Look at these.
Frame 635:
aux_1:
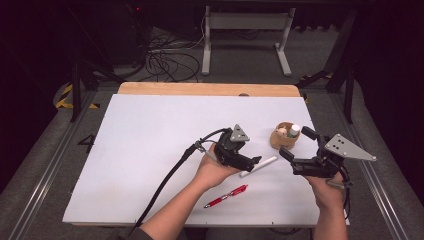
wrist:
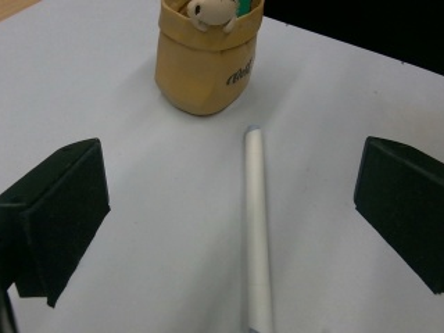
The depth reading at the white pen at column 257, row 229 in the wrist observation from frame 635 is 0.192 m.
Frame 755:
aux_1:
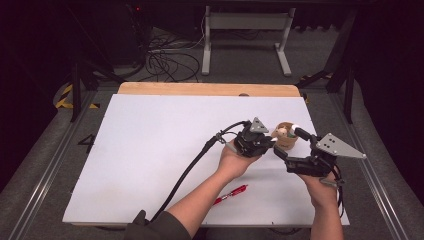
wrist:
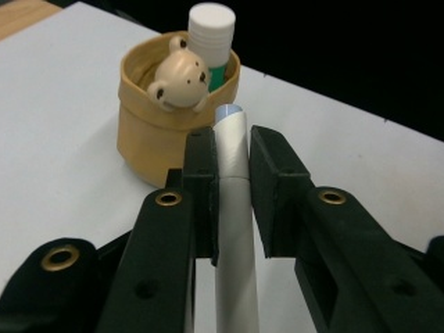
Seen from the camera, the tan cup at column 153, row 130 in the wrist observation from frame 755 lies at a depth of 0.174 m.
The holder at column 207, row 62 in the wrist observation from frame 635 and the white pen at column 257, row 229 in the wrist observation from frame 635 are 0.117 m apart.
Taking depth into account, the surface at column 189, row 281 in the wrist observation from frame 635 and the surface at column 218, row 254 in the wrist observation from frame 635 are 0.023 m apart.
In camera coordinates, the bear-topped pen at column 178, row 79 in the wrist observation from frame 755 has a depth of 0.141 m.
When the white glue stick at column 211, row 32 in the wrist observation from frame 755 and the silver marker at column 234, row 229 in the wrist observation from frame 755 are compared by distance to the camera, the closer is the silver marker.
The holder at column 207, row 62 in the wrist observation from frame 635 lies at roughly 0.207 m from the camera.
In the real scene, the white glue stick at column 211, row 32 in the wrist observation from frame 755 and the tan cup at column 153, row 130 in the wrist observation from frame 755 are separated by 0.063 m, point to point.
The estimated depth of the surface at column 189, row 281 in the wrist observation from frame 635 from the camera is 0.173 m.
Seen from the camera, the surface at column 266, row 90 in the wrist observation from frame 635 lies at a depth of 0.271 m.
